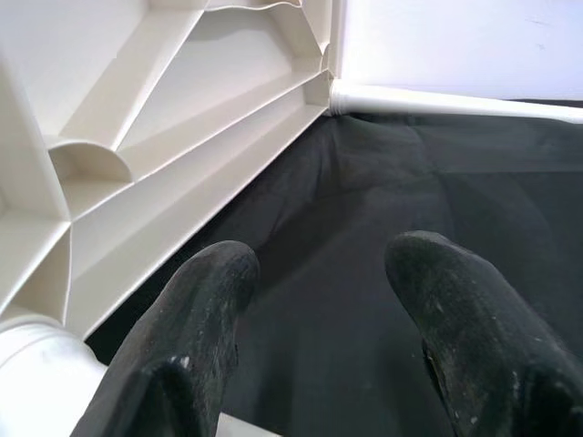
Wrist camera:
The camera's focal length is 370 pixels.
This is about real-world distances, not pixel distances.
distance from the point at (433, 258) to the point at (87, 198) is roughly 5.7 inches
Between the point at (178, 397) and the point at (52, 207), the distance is 4.3 inches.
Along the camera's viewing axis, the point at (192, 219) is 9.9 inches out.
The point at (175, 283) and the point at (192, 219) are 7.2 inches apart.
